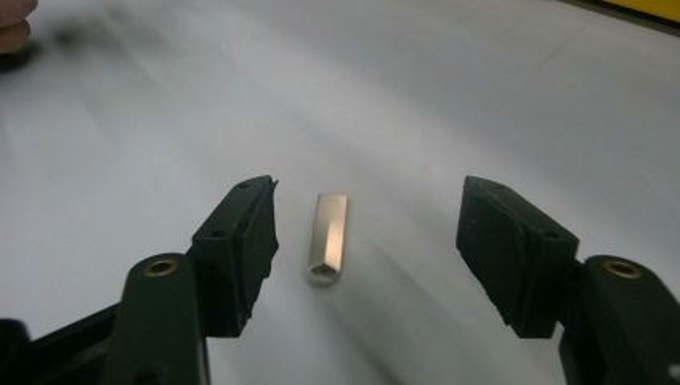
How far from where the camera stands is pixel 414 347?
0.11 metres

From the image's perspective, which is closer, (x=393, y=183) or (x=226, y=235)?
(x=226, y=235)

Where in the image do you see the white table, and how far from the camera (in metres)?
(481, 97), 0.179 metres

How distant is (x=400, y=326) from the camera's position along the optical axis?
0.12 meters

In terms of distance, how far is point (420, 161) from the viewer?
6.20 inches

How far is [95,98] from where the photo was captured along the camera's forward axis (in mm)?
201

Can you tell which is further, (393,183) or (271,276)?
(393,183)

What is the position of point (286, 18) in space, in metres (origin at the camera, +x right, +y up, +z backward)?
(-0.036, 0.121, -0.239)

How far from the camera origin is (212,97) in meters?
0.20

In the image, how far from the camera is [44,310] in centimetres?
12.9

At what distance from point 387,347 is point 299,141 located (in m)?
0.10

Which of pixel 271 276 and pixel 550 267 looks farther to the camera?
pixel 271 276

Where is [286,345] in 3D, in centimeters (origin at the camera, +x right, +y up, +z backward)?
(-1.7, -5.1, -11.6)

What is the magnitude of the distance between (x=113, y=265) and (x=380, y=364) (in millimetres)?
110

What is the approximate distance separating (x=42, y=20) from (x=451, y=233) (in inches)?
12.89

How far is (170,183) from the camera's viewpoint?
16.1cm

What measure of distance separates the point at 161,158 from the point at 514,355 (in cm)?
17.0

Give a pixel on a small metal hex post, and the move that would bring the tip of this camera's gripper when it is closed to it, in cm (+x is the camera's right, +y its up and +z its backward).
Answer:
[329,238], offset (-1.2, -0.9, -2.1)

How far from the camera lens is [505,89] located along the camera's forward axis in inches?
7.10
